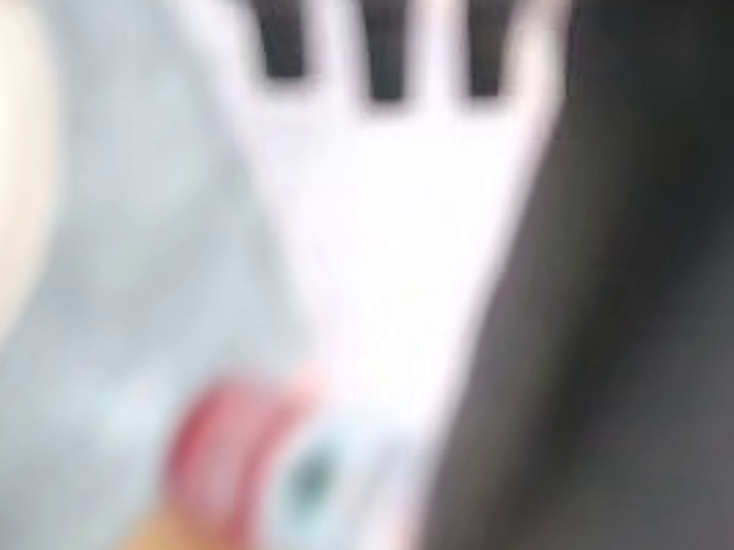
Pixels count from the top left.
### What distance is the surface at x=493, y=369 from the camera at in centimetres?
7.2cm

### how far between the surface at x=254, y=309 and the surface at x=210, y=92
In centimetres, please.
11.4cm

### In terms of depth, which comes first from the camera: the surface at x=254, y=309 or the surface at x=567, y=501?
the surface at x=567, y=501

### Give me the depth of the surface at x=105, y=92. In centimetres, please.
26.1cm

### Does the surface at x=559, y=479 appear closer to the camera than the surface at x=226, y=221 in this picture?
yes

